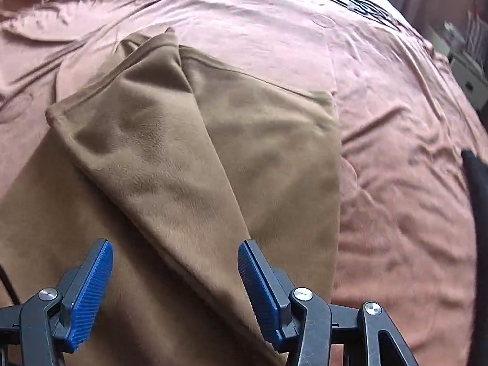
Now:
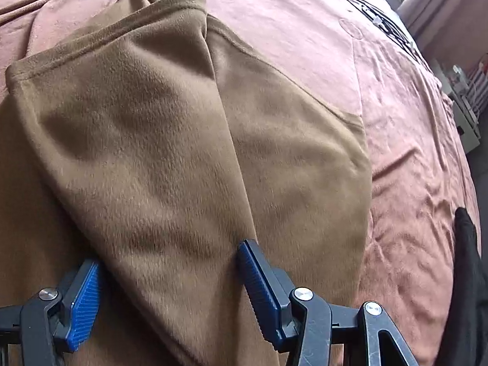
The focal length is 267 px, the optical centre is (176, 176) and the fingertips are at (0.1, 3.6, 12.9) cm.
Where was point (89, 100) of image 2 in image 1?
[104, 120]
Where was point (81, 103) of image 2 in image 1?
[99, 123]
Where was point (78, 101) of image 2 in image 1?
[97, 122]
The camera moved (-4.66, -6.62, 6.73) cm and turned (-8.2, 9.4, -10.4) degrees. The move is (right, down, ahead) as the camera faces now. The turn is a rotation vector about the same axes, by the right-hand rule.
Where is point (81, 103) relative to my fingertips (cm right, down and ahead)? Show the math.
In image 1: (99, 123)
Lens distortion: too large to triangulate
Depth ~ 12.9 cm
Right of the camera ~ -4.9 cm
Down from the camera ~ -3.8 cm
Offset = (right, down, depth) - fingertips = (-4.9, -3.8, 12.9) - (0.1, 3.6, 12.9) = (-5.0, -7.4, 0.0) cm
If I closed now, would that point be between the fingertips? no
